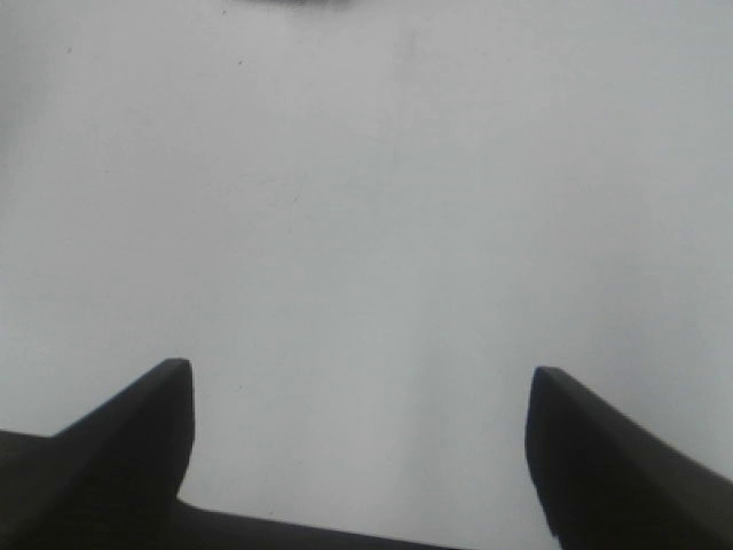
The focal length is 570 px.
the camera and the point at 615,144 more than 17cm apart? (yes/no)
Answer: Yes.
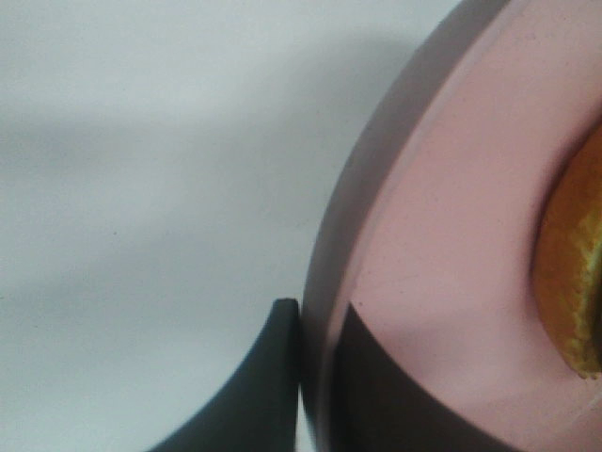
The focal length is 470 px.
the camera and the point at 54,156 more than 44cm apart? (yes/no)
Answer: No.
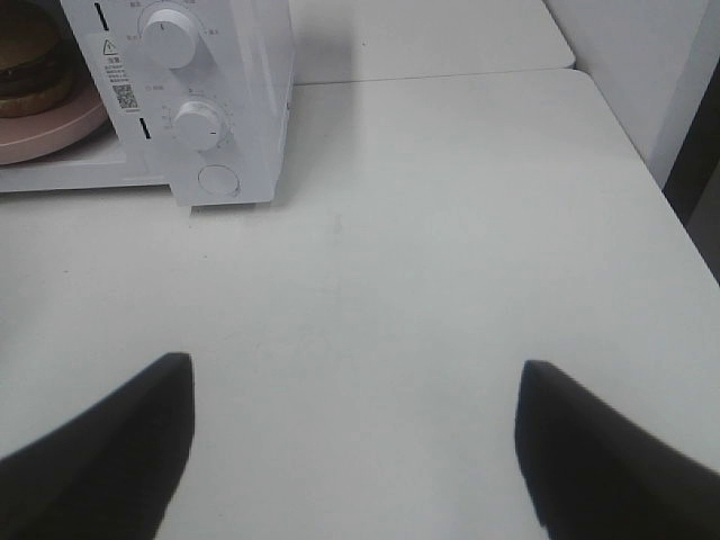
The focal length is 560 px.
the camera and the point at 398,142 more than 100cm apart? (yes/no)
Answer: No.
